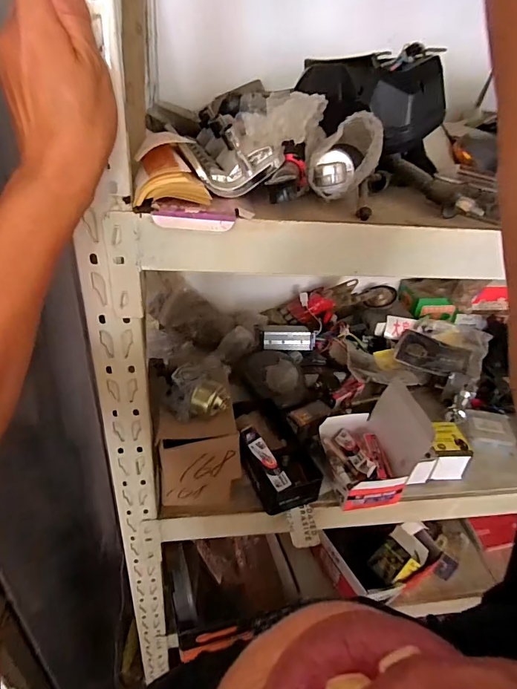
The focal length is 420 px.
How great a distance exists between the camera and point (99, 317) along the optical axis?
392 millimetres

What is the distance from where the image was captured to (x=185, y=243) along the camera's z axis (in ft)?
1.183

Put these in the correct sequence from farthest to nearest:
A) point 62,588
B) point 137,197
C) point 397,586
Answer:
point 62,588 → point 397,586 → point 137,197

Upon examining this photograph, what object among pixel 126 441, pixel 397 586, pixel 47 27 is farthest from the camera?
pixel 397 586

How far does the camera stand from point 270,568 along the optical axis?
878 mm

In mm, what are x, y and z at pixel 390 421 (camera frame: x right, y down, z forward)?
(203, 119, 649)

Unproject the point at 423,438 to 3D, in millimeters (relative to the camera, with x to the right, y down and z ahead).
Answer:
(229, 130, 583)

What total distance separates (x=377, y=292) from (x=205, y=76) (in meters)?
0.572

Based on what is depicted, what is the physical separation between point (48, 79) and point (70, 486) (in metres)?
0.996

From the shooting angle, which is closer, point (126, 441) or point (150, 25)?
point (126, 441)

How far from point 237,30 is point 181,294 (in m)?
0.495

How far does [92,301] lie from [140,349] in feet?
0.216

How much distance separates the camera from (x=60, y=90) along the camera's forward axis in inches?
10.07

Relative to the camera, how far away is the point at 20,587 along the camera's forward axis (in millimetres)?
873

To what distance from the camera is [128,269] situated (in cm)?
36.9

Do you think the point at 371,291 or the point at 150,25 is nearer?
the point at 150,25

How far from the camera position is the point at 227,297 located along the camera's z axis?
987 millimetres

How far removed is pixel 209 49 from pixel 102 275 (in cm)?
57.6

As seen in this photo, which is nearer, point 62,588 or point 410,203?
point 410,203

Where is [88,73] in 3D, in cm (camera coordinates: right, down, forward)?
(-10.4, -16.6, 25.8)

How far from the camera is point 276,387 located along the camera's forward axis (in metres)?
0.759

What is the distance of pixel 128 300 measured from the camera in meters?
0.386

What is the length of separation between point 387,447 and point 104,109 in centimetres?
57.3
